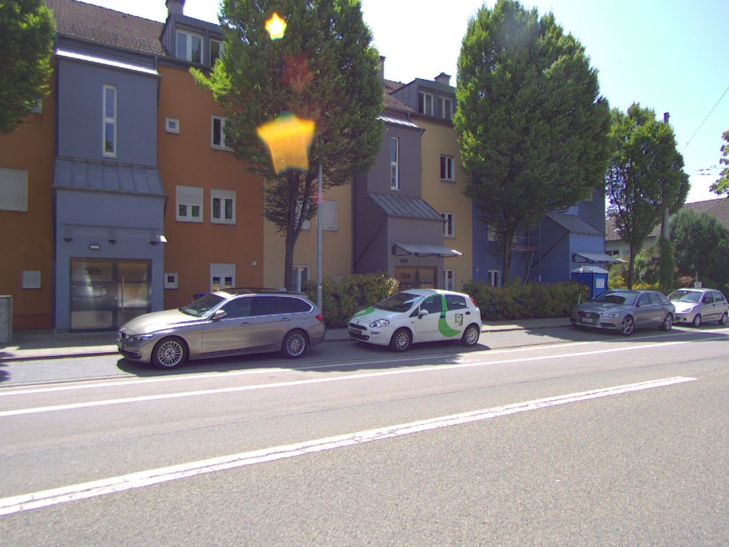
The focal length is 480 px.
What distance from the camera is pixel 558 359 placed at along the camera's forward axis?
9764 millimetres

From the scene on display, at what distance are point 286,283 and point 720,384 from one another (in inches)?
479

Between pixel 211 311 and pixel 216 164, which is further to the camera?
pixel 216 164

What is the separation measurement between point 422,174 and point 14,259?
16903mm

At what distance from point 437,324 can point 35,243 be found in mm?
12654

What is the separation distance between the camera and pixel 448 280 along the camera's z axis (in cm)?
2413

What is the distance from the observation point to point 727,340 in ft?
42.5

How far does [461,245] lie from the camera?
24.5m

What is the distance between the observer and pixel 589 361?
9.17 m

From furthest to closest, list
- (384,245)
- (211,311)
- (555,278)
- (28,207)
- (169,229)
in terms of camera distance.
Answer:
(555,278)
(384,245)
(169,229)
(28,207)
(211,311)

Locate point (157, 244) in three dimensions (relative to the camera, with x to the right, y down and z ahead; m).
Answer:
(-6.29, -0.85, 14.13)

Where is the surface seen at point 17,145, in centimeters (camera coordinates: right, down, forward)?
(-1082, -383, 1423)

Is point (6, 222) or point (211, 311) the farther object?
point (6, 222)

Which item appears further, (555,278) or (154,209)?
(555,278)

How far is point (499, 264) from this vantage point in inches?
900

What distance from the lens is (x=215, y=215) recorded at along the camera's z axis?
1768cm

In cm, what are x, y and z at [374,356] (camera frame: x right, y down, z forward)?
(21, 181, 1077)

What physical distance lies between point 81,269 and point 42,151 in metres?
4.56

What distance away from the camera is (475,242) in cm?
2497

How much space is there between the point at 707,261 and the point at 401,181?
2580 cm

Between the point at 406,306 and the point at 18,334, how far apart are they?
10.0 meters

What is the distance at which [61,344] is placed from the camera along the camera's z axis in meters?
10.4

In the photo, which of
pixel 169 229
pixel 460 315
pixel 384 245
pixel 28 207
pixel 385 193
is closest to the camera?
pixel 460 315
